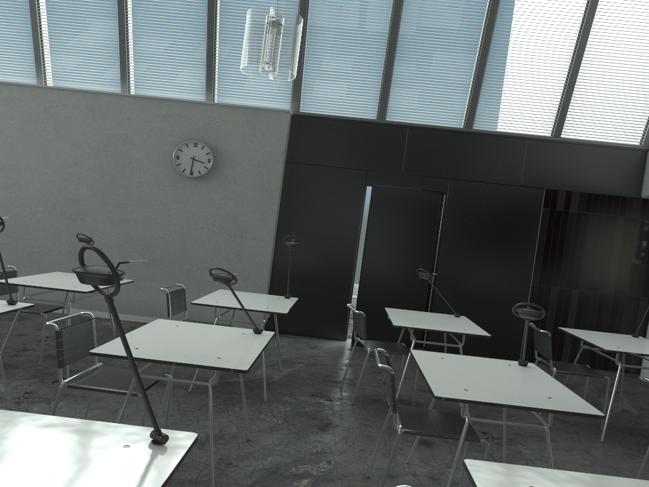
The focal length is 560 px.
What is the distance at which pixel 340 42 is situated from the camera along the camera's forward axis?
6.19m

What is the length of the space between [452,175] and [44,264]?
473 centimetres

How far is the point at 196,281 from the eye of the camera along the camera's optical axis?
6.31 meters

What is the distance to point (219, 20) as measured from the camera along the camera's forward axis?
20.4 ft

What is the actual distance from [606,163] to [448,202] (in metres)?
1.81

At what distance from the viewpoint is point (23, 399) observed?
359 centimetres

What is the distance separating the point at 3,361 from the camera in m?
4.35

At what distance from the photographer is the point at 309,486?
285 cm

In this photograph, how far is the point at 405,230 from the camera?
6.35m

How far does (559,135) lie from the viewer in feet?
20.7

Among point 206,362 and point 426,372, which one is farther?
point 426,372

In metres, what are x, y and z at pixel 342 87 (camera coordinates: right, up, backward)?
(0.20, 1.77, -6.35)

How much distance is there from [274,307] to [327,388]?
874 millimetres

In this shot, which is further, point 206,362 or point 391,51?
point 391,51

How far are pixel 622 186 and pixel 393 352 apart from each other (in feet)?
12.4

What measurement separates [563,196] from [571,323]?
1.44m

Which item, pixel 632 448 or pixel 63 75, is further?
pixel 63 75

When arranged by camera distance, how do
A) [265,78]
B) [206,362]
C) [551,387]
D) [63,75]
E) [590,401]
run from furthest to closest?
[63,75]
[590,401]
[265,78]
[551,387]
[206,362]

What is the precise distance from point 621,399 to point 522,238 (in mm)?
2132

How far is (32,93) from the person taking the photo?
6349 mm

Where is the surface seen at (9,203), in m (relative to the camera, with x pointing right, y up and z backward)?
(-3.57, 0.46, -6.36)

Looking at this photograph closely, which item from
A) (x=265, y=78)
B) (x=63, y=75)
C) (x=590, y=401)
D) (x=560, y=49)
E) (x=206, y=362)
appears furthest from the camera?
(x=63, y=75)

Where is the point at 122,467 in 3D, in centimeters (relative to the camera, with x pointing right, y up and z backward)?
(-51, -56, -141)
